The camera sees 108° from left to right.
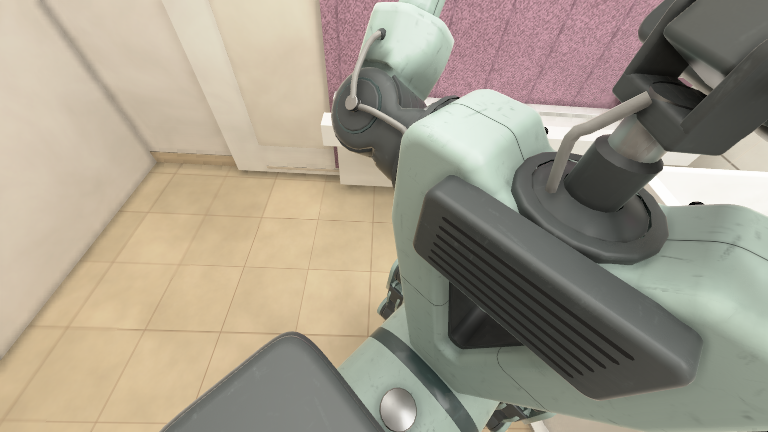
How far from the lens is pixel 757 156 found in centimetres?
99.2

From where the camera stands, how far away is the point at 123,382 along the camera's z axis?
1.014m

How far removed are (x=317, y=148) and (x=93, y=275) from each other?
46.27 inches

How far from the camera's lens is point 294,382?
9.12 inches

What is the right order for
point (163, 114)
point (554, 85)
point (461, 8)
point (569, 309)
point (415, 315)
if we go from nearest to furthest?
1. point (569, 309)
2. point (415, 315)
3. point (461, 8)
4. point (554, 85)
5. point (163, 114)

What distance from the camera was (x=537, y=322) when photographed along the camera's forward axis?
185 millimetres

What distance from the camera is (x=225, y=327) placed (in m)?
1.153

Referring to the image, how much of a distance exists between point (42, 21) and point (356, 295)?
5.527 ft

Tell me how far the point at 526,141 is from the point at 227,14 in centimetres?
132.2

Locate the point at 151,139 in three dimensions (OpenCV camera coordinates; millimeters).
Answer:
(-1338, -440, 1609)

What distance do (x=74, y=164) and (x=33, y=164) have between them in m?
0.153

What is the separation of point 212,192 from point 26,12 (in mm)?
917

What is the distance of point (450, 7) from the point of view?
1.015 meters

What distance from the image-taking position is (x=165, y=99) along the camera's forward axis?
1418mm

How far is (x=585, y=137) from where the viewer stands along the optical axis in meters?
1.028

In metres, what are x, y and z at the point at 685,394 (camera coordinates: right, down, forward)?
(0.178, 0.106, 0.165)

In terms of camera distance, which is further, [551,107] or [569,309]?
[551,107]

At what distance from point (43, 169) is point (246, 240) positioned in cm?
80.7

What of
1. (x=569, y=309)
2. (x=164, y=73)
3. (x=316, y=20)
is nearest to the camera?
(x=569, y=309)

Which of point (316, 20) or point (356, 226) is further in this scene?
point (356, 226)

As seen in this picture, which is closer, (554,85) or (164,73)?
(554,85)

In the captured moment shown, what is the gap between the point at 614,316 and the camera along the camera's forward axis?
14.6 centimetres

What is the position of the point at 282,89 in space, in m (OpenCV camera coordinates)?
(-0.473, -0.589, 1.302)
